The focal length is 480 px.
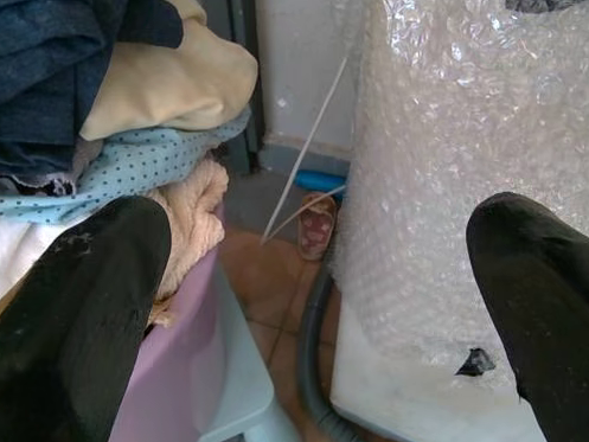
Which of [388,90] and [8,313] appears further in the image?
[388,90]

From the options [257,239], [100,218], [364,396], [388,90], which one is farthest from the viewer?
[257,239]

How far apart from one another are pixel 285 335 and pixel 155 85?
2.260 feet

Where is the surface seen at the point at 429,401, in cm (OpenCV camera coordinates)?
(15.5, 20.6, 56.8)

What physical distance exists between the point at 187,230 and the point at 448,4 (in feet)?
0.609

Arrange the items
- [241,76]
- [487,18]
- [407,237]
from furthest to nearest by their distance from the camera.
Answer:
1. [241,76]
2. [407,237]
3. [487,18]

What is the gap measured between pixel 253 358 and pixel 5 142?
16.88 inches

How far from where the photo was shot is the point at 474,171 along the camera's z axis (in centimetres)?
23.7

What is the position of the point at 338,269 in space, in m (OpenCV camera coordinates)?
(0.035, 0.038, 0.391)

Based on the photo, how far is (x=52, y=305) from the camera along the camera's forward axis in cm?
6.2

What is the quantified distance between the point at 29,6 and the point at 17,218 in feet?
0.332

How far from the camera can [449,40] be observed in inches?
8.12

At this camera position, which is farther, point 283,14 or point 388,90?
point 283,14

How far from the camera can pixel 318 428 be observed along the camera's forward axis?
2.674 feet

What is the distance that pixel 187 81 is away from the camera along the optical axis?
0.281 metres

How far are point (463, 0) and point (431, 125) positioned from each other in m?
0.059

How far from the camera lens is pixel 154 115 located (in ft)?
0.866

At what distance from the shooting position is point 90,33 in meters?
0.191

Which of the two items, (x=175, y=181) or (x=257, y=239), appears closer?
(x=175, y=181)

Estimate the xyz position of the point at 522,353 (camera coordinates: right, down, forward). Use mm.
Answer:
(39, 23, 85)

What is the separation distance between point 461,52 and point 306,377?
71.5 centimetres

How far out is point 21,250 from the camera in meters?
0.229

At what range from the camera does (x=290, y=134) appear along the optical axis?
104.0 centimetres
